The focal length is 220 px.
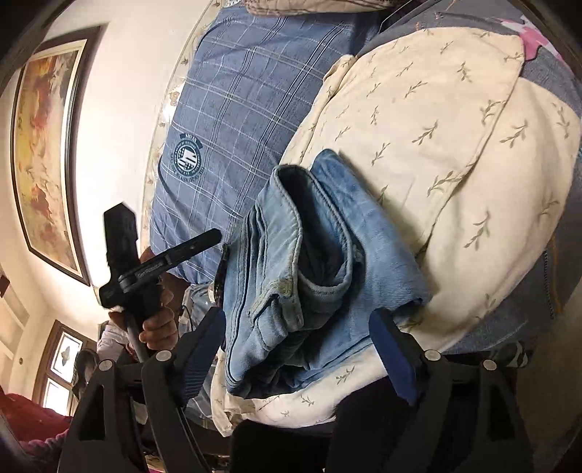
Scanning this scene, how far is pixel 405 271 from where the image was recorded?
0.11 m

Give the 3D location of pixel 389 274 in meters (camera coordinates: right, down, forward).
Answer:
(0.056, 0.016, 0.120)

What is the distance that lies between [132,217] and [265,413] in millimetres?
338

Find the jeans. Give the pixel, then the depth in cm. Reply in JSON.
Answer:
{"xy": [309, 291], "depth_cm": 13.1}

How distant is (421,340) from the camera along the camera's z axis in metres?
0.10

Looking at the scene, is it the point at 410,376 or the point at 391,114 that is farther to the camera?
the point at 391,114

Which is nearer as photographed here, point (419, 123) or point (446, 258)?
point (446, 258)

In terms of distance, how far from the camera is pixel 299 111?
0.47 meters

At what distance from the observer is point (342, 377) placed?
0.15 meters

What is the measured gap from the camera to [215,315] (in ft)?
0.35

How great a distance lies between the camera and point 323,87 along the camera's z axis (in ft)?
1.18

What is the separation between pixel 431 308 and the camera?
0.345ft

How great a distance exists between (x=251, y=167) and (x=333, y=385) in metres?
0.55

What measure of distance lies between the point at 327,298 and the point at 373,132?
0.16 metres

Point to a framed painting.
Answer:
(47, 153)

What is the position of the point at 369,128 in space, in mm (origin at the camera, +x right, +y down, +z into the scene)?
(75, -116, 190)

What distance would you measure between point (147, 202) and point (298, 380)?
111.2 cm

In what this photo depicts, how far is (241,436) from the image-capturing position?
307mm
